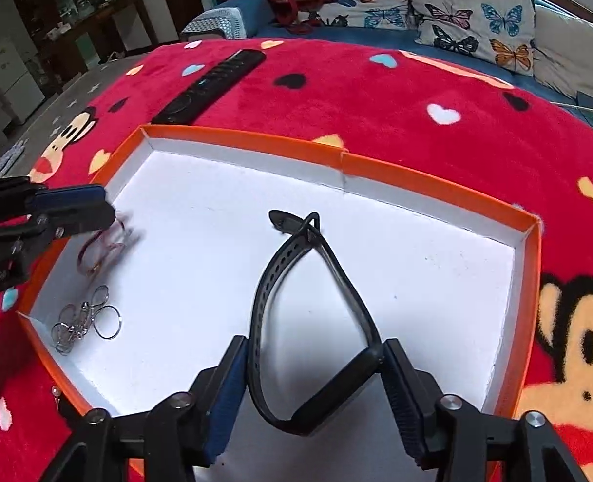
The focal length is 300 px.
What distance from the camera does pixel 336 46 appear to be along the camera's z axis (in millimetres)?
304

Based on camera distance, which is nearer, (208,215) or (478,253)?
(478,253)

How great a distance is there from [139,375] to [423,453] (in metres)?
0.15

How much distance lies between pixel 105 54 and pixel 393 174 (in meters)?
3.53

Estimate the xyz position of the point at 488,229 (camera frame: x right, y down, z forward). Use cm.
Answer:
(10.7, -0.8, 14.4)

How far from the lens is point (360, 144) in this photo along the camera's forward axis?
0.674ft

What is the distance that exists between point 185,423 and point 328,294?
3.84 inches

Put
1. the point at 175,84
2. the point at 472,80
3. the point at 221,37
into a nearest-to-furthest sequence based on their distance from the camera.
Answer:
the point at 472,80 → the point at 175,84 → the point at 221,37

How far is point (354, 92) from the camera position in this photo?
242 mm

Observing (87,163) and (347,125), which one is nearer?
(347,125)

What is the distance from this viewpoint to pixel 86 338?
158 millimetres

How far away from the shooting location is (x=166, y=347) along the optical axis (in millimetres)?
148

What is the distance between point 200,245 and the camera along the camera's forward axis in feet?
0.58

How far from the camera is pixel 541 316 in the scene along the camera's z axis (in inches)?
4.86

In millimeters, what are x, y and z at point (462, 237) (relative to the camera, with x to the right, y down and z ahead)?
(94, -3, 152)

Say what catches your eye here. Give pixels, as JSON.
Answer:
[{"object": "black watch band", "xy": [313, 317]}, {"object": "red bracelet", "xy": [102, 243]}]

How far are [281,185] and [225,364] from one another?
126 mm

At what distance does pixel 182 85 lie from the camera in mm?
304
